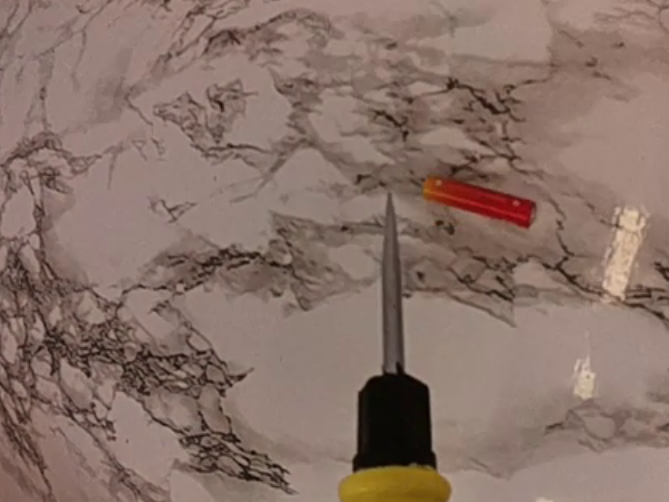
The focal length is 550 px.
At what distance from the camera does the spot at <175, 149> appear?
11.4 inches
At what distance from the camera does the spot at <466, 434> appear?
7.7 inches
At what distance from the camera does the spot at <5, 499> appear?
13.6 inches
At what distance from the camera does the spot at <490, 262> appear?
7.9 inches
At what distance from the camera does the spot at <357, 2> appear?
9.7 inches
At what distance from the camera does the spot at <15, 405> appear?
13.5 inches
